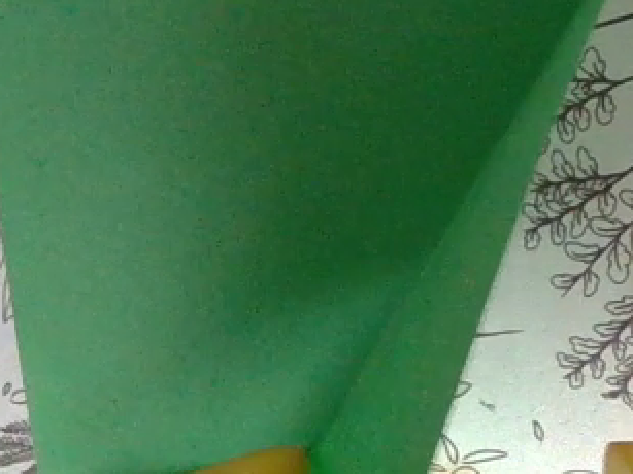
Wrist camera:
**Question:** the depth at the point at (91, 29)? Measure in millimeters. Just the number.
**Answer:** 97

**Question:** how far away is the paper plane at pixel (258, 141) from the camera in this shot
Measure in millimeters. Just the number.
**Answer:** 101

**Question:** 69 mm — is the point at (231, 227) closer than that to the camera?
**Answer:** no

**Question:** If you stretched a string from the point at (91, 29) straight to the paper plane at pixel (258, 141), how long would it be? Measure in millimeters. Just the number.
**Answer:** 23

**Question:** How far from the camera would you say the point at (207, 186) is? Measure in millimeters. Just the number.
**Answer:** 104

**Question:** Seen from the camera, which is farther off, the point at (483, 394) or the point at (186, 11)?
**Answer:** point at (483, 394)

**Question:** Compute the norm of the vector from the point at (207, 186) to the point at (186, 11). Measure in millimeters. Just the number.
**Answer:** 22

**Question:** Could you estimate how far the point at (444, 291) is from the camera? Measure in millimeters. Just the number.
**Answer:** 103

